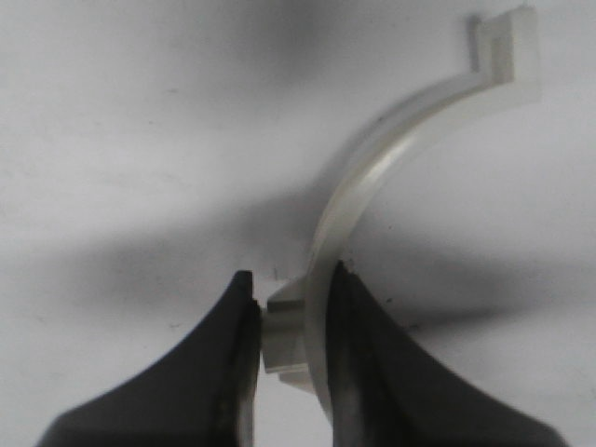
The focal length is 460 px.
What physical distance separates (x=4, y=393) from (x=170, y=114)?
105 millimetres

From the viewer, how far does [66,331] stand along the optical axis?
140mm

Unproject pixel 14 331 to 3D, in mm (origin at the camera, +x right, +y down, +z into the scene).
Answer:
(-86, 39, 139)

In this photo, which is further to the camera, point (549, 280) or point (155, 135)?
point (549, 280)

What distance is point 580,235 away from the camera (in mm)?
143

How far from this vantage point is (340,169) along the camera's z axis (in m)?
0.13

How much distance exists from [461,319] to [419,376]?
8.1 centimetres

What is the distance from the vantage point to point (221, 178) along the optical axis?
13.1 cm

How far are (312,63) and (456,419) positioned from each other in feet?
0.30

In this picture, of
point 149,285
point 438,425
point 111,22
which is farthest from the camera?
point 149,285

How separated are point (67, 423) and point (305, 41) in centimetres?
10.0

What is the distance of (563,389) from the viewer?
15.8 cm

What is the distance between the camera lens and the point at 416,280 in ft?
0.47

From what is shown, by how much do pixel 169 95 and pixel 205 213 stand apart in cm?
3.4

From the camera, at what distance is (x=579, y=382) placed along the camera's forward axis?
0.518 feet

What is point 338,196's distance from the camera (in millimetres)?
123

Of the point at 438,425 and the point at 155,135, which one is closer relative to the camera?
the point at 438,425

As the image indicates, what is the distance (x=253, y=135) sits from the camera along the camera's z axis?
12.8 centimetres

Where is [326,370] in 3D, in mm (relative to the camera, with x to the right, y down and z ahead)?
(8, 48, 132)

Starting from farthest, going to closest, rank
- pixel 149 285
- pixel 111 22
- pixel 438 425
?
pixel 149 285, pixel 111 22, pixel 438 425

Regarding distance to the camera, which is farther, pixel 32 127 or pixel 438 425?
pixel 32 127

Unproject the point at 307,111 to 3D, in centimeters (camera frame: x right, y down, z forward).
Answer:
(0.2, -2.5, 12.7)

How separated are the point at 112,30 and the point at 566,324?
0.16 m
